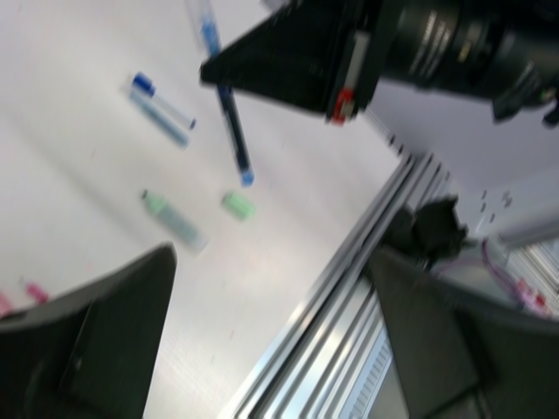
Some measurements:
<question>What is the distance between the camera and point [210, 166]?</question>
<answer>19.5 in</answer>
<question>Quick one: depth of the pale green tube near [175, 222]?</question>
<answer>16.8 in</answer>
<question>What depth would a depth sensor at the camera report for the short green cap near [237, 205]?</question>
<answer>18.7 in</answer>
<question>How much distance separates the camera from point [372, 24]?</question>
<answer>7.0 in</answer>
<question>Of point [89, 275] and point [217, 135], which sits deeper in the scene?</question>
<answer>Point [217, 135]</answer>
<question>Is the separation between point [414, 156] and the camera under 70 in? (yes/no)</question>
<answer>Yes</answer>
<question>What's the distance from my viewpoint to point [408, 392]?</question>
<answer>4.5 in</answer>
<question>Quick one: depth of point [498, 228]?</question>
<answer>18.2 in</answer>
